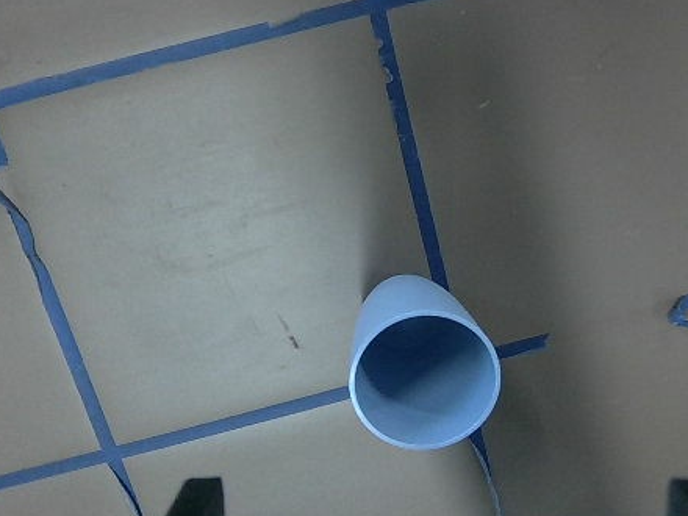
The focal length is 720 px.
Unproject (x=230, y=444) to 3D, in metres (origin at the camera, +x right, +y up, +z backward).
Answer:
(-0.076, -0.126, -0.497)

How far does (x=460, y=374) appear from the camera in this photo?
0.423 meters

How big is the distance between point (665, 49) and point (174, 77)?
0.977 ft

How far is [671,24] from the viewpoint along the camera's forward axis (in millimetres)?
428

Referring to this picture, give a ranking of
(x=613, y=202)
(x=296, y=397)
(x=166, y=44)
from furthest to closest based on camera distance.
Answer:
(x=296, y=397)
(x=613, y=202)
(x=166, y=44)

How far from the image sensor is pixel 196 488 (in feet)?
0.468

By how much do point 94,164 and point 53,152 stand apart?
24 millimetres

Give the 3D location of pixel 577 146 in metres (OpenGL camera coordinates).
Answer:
(0.147, 0.070, -0.448)

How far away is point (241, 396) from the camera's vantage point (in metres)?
0.488

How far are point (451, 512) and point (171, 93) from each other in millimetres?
341

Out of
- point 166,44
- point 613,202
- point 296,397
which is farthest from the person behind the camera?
point 296,397

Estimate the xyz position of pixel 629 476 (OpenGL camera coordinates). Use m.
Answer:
(0.205, -0.157, -0.515)

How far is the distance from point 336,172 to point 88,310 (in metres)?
0.179

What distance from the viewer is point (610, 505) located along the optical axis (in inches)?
20.53

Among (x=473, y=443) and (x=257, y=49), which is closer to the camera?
(x=257, y=49)

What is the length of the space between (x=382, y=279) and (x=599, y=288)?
5.73 inches

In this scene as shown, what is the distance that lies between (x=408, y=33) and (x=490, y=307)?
0.183 meters

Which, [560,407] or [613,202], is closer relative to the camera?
[613,202]

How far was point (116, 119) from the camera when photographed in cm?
43.5

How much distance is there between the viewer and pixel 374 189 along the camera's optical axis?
0.452 m

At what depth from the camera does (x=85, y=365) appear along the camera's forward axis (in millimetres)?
478

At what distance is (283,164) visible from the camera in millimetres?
446

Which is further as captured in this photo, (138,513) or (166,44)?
(138,513)
